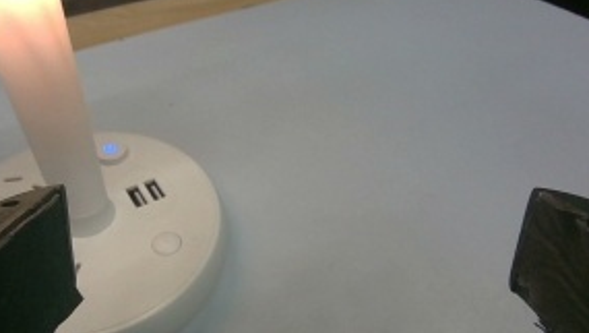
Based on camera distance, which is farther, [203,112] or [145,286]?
[203,112]

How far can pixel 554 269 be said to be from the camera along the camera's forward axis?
81 mm

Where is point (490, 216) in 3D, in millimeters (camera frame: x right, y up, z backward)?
(107, -28, -257)

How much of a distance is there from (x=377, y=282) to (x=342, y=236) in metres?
0.029

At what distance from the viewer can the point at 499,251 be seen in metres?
0.238

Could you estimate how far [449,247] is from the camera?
236mm

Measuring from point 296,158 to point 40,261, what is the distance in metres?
0.200

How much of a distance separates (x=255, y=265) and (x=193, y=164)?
0.186 ft

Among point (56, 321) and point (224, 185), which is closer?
point (56, 321)

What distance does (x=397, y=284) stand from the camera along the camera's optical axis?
0.214 m

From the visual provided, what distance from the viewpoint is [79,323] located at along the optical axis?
148 millimetres

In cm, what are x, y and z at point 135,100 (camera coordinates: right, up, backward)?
(-10.5, 4.4, -28.8)

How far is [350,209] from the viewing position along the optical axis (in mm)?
245

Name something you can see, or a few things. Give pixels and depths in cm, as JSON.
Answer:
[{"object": "round button", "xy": [166, 243], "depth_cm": 17.7}, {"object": "blue-lit button", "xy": [112, 152], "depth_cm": 20.7}, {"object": "stem", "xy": [46, 94], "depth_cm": 13.0}]

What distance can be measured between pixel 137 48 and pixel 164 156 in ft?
0.519

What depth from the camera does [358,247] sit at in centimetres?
22.7

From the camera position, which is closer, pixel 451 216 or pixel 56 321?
pixel 56 321

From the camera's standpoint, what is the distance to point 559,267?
0.080m
